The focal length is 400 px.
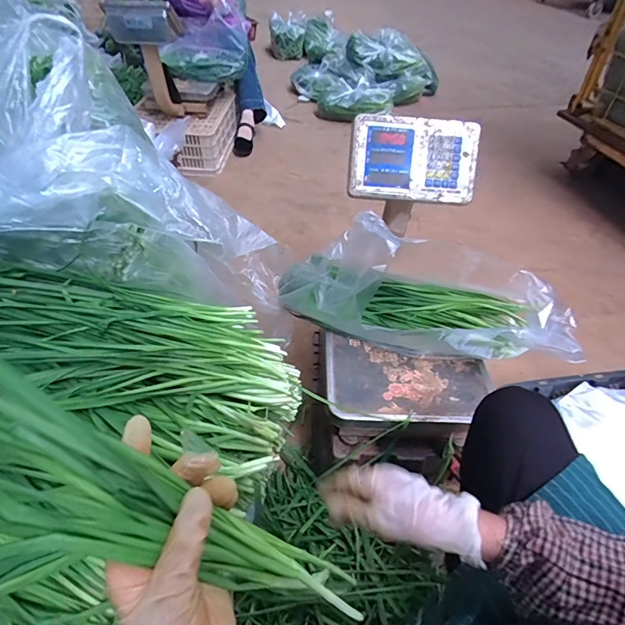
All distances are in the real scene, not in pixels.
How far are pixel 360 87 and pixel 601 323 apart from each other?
1689mm

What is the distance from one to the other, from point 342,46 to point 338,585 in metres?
2.732

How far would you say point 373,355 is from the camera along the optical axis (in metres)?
0.773

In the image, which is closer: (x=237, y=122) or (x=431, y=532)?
(x=431, y=532)

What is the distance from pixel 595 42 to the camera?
1.391 m

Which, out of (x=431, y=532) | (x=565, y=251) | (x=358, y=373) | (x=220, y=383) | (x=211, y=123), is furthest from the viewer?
(x=211, y=123)

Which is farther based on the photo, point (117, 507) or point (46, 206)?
point (46, 206)

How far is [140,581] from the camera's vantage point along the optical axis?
23.6cm

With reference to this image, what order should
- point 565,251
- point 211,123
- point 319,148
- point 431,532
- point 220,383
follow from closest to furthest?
point 431,532
point 220,383
point 565,251
point 211,123
point 319,148

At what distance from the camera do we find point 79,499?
239mm

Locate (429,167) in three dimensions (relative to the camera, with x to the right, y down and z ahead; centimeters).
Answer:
(23.0, -28.5, 79.0)

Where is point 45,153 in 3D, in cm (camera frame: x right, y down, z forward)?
(-33.0, -19.7, 49.4)

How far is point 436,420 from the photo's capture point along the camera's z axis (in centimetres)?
68.5

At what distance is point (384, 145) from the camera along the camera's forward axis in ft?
2.563

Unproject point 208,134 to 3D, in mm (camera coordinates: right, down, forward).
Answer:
(-428, -736, 1653)

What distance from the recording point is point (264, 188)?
1.722 metres

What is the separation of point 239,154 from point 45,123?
1.528 m

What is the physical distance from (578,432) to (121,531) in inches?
35.22

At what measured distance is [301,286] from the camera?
591mm

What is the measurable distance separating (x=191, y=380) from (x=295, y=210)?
1.242 meters

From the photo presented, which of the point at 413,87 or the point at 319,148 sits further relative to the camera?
the point at 413,87

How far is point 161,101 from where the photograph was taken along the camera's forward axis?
1633 millimetres
